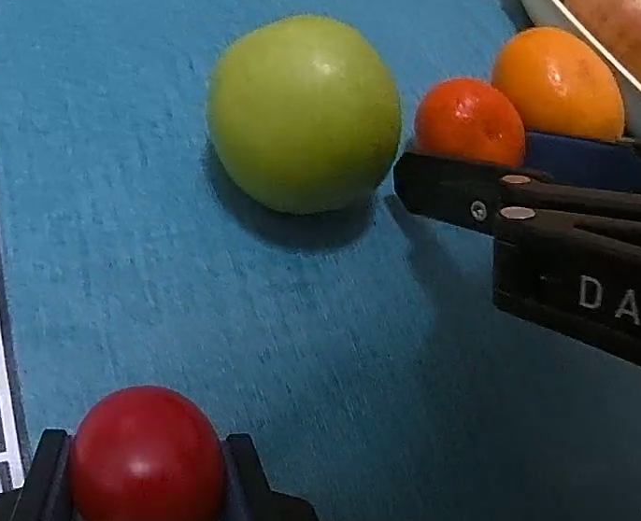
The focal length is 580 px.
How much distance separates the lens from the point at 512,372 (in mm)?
166

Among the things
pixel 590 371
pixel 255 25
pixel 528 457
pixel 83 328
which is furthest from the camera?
pixel 255 25

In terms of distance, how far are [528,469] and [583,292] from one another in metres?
0.08

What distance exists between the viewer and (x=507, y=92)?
201mm

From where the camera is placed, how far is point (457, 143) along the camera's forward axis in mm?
173

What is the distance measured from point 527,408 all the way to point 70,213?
0.14 metres

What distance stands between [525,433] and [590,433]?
0.094 ft

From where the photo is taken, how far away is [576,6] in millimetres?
244

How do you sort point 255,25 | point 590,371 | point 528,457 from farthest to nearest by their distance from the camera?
point 255,25, point 590,371, point 528,457

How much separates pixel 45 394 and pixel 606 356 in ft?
0.59

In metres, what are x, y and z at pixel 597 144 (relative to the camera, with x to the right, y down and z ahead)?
(0.093, -0.038, 0.171)

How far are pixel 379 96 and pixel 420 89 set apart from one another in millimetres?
89

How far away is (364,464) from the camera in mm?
137

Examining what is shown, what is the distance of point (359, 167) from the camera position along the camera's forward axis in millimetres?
144

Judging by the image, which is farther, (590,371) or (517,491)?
(590,371)

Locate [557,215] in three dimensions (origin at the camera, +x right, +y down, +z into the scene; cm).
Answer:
(5.1, -1.0, 11.4)

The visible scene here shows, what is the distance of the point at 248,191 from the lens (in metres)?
0.15

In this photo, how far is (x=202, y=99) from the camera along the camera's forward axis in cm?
18.4

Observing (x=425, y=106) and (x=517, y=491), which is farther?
(x=425, y=106)

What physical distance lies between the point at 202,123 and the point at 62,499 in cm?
12.6

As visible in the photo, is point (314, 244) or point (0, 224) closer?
point (0, 224)

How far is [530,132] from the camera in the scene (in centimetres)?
19.3

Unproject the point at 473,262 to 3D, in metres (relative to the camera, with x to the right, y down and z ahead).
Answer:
(0.050, 0.000, 0.183)
